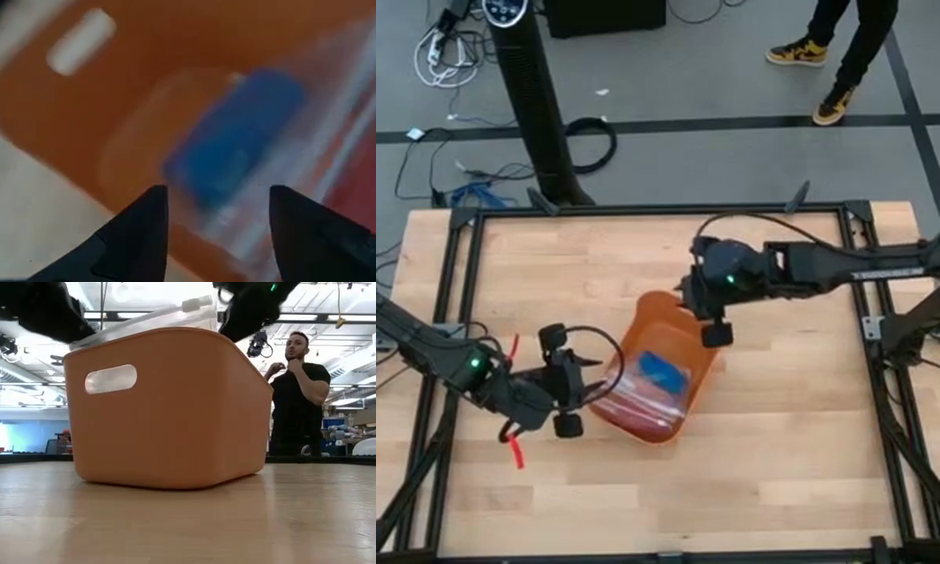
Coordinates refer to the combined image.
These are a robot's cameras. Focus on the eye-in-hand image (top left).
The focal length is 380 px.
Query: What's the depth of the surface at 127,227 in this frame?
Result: About 7.7 centimeters from the camera.
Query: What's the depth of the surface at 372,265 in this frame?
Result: About 6.3 centimeters from the camera.
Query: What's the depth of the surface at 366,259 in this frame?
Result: About 6.5 centimeters from the camera.
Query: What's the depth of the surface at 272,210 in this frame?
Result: About 10.1 centimeters from the camera.
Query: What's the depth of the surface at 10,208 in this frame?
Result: About 33.4 centimeters from the camera.
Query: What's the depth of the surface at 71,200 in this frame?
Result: About 32.0 centimeters from the camera.
